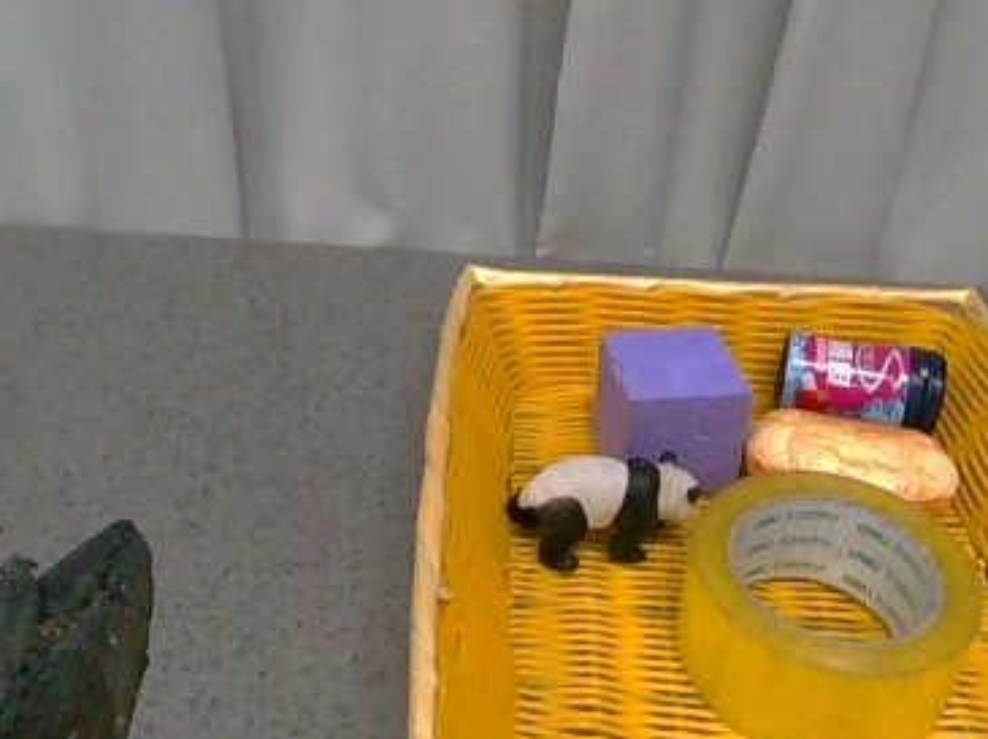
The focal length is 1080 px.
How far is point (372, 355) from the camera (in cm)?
62.5
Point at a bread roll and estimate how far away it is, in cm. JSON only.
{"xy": [900, 461], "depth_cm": 48.1}
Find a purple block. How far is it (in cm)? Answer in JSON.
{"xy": [669, 385], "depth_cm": 49.1}
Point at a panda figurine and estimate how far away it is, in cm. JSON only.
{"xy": [586, 494], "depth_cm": 46.5}
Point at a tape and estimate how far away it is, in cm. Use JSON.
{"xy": [821, 697], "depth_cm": 38.4}
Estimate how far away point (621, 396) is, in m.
0.498
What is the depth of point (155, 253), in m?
0.717
